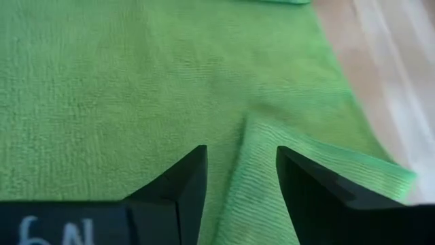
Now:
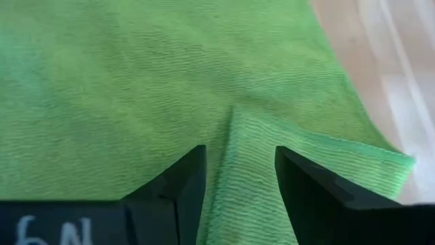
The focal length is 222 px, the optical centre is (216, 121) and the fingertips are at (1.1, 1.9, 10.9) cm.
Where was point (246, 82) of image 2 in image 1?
[261, 92]
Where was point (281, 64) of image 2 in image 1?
[292, 79]
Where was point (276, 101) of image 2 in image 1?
[288, 112]
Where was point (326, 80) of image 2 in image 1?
[334, 96]
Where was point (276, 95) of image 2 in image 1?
[287, 107]
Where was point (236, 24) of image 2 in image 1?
[254, 40]
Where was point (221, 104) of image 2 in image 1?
[237, 111]
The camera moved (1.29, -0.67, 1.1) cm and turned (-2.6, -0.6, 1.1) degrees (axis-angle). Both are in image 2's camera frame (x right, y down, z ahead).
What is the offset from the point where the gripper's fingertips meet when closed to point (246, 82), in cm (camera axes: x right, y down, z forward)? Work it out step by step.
Same point in image 1: (261, 92)
Lens distortion: small
Without the rotation = (261, 92) rotated by (2.6, 0.6, -1.1) degrees = (263, 81)
Shift in x = 263 - 246 = 17 px
Pixels from centre = 263 - 216 = 47 px
Depth = (focal length * move right - pixels from centre * move ahead) / shift = (222 * 1.29 - 47 * 1.1) / 17 = (286.38 - 51.7) / 17 = 234.68 / 17 = 13.8 cm
Right of the camera = (x - centre x) * depth / focal length = (246 - 216) * 13.8 / 222 = 1.9 cm
Down from the camera = (y - centre y) * depth / focal length = (82 - 121) * 13.8 / 222 = -2.4 cm
From the fingertips = (right, down, depth) - fingertips = (1.9, -2.4, 13.8) - (1.1, 1.9, 10.9) = (0.8, -4.3, 2.9) cm
Is that point where the fingertips would close? no
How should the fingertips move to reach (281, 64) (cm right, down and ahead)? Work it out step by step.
Same point in image 1: (292, 79)
Lens distortion: small
Without the rotation = (292, 79) rotated by (2.6, 0.6, -1.1) degrees = (294, 67)
Shift in x = 294 - 281 = 13 px
Pixels from centre = 294 - 216 = 78 px
Depth = (focal length * move right - pixels from centre * move ahead) / shift = (222 * 1.29 - 78 * 1.1) / 13 = (286.38 - 85.8) / 13 = 200.58 / 13 = 15.4 cm
Right of the camera = (x - centre x) * depth / focal length = (281 - 216) * 15.4 / 222 = 4.5 cm
Down from the camera = (y - centre y) * depth / focal length = (64 - 121) * 15.4 / 222 = -4.0 cm
From the fingertips = (right, down, depth) - fingertips = (4.5, -4.0, 15.4) - (1.1, 1.9, 10.9) = (3.4, -5.9, 4.5) cm
Is that point where the fingertips would close? no
